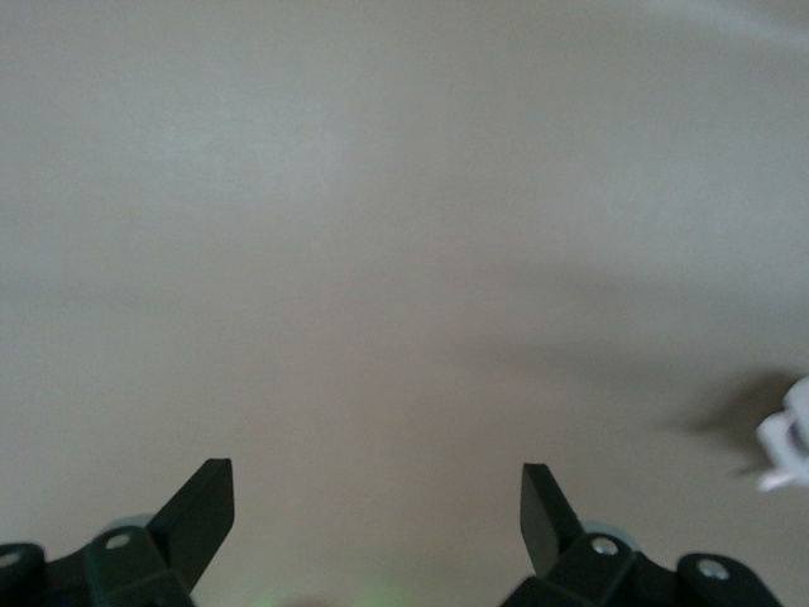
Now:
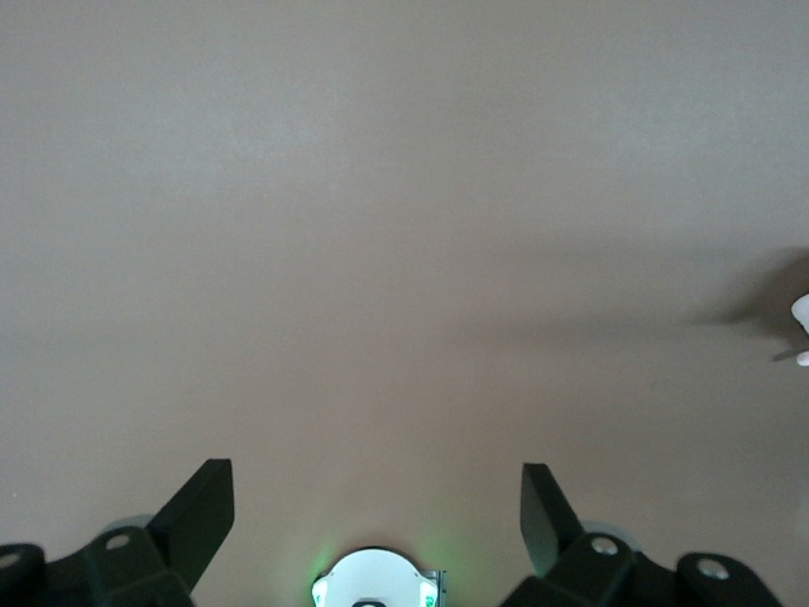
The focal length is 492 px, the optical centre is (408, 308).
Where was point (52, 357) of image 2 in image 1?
[2, 372]
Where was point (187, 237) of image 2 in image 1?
[162, 272]
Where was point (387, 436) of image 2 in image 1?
[337, 499]
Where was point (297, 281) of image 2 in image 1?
[267, 332]
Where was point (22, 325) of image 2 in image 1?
out of view
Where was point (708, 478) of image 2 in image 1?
hidden
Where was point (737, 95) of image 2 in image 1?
[727, 213]
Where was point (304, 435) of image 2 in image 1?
[252, 486]
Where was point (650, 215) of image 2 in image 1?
[629, 317]
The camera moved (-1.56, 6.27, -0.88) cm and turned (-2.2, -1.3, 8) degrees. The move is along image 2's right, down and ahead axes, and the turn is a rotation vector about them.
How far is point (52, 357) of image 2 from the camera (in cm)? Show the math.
In image 1: (2, 372)
Lens distortion: small
Corrected for the turn = (2, 372) rotated by (2.2, 1.3, -8) degrees = (34, 406)
Parallax in y = 406 - 357 = 49 px
Pixels from centre = 406 - 308 = 98 px
Depth = (focal length × move down - pixels from centre × move ahead) / parallax = (492 × 6.27 - 98 × (-0.88)) / 49 = (3084.84 - (-86.24)) / 49 = 3171.08 / 49 = 64.7 cm
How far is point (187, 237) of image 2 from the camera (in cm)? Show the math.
In image 1: (162, 272)
Lens distortion: small
Corrected for the turn = (162, 272) rotated by (2.2, 1.3, -8) degrees = (171, 287)
Parallax in y = 287 - 237 = 50 px
Pixels from centre = 287 - 308 = -21 px
Depth = (focal length × move down - pixels from centre × move ahead) / parallax = (492 × 6.27 - (-21) × (-0.88)) / 50 = (3084.84 - 18.48) / 50 = 3066.36 / 50 = 61.3 cm
